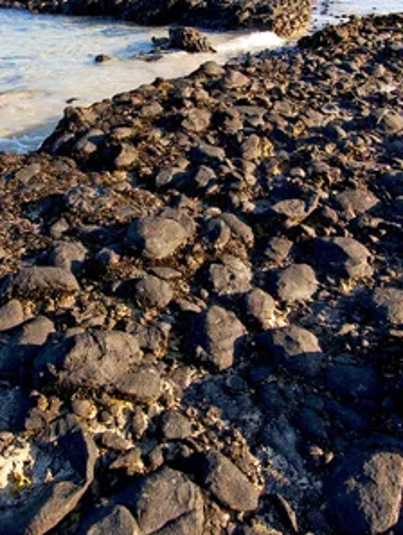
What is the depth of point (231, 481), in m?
2.223
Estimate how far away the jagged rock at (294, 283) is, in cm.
343.8
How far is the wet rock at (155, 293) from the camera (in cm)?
327.9
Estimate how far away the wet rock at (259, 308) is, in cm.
320.5
